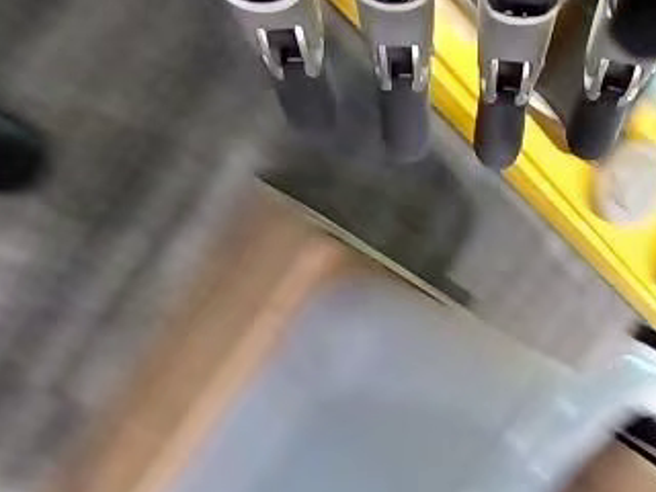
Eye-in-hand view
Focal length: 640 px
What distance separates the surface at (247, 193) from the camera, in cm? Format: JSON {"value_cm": 67.6}
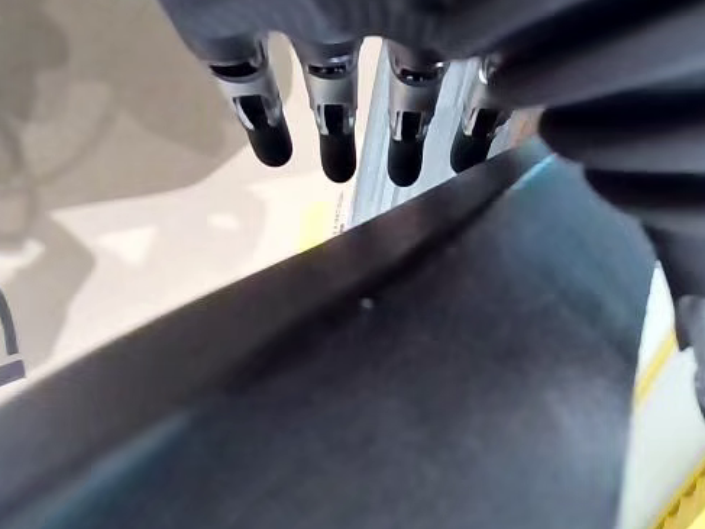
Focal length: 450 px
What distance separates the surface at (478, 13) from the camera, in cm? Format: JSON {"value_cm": 5.9}
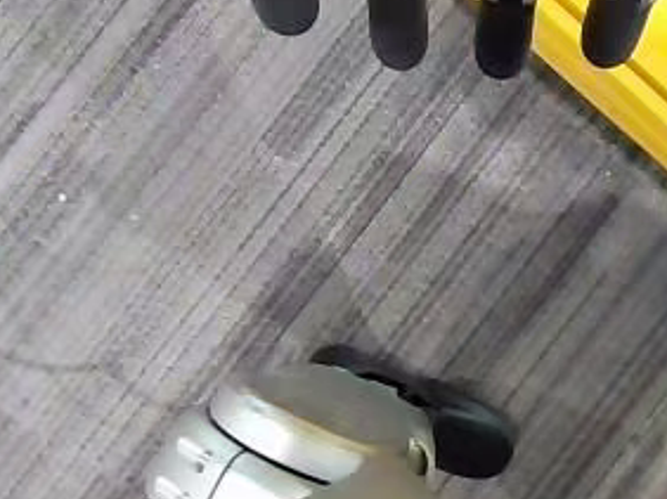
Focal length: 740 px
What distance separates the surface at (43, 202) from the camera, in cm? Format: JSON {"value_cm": 63.9}
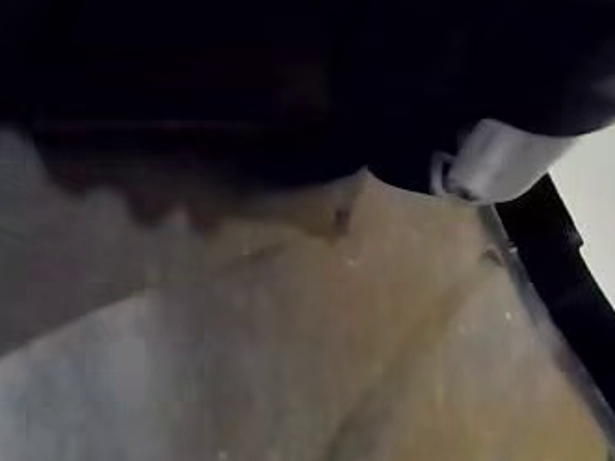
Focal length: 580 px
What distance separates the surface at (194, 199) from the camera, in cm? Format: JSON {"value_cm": 8.2}
